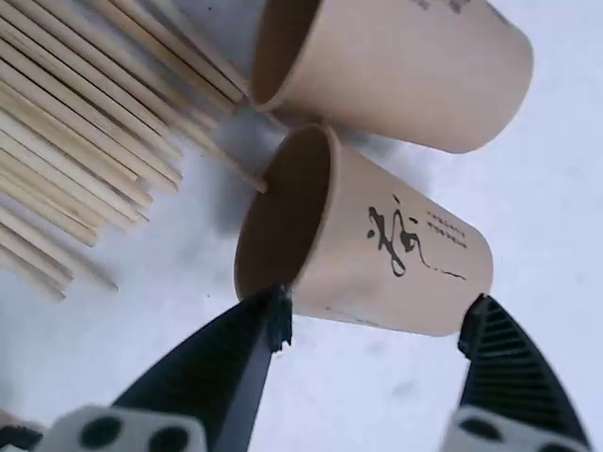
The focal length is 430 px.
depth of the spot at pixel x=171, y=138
7.3 inches

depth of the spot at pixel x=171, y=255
8.1 inches

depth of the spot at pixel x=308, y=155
7.5 inches

